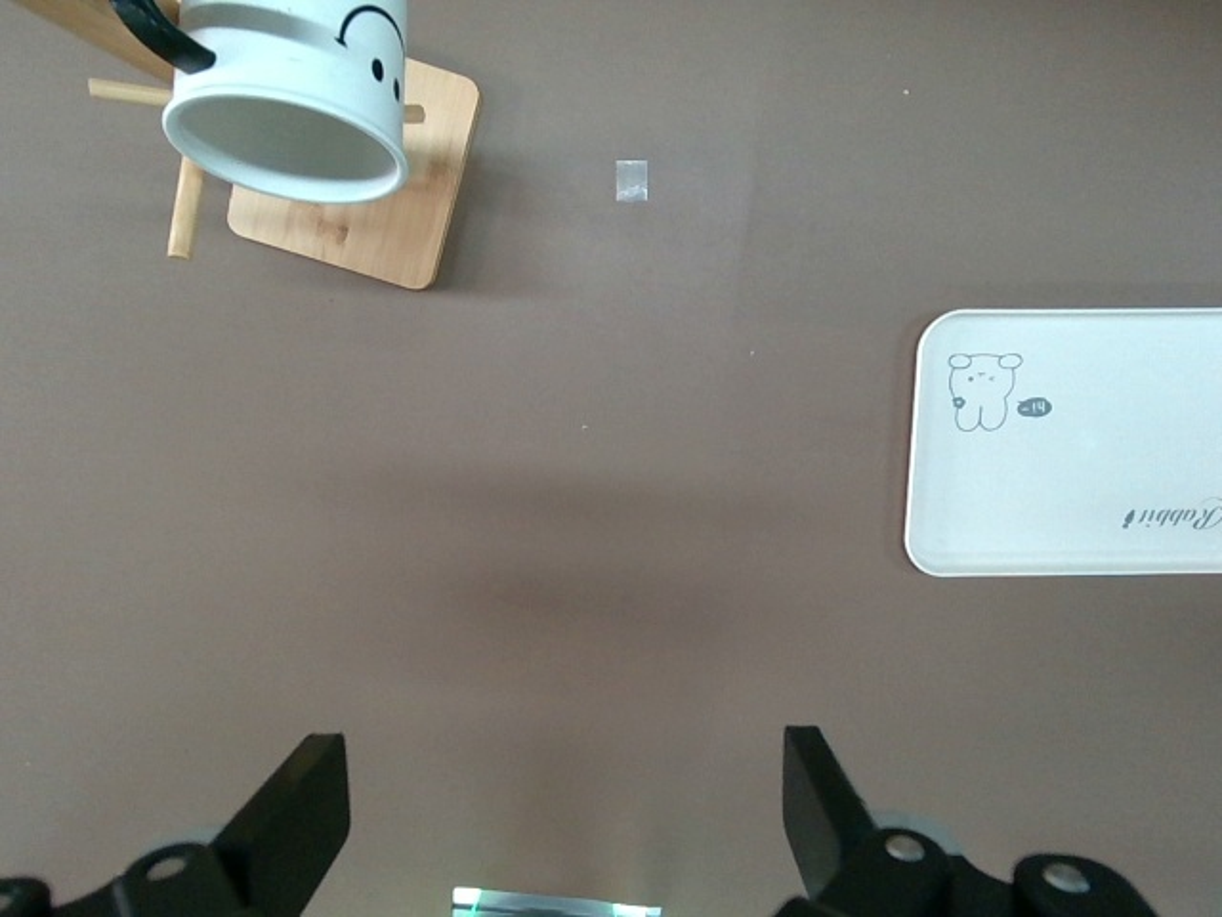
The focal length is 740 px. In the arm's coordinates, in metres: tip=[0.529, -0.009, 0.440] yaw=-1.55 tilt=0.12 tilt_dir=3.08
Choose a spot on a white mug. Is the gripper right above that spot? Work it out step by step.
White mug: at (256, 96)
Where the gripper would land: (609, 429)
Gap right in the image: about -0.121 m
Gap up in the image: about 0.176 m
Image right, in the arm's axes = (cos(yaw), sin(yaw)) = (cos(-1.55), sin(-1.55)) = (0.021, -1.000)
Image up, in the arm's axes = (-sin(yaw), cos(yaw)) = (1.000, 0.021)
Move = gap right * image right + gap up * image up = -0.121 * (0.021, -1.000) + 0.176 * (1.000, 0.021) = (0.173, 0.125) m
Goal = tip + move = (0.529, -0.009) + (0.173, 0.125) = (0.702, 0.116) m
Length of the move = sqrt(0.173^2 + 0.125^2) = 0.213 m
Lined up (within 0.02 m)? 0.213 >= 0.02, so no
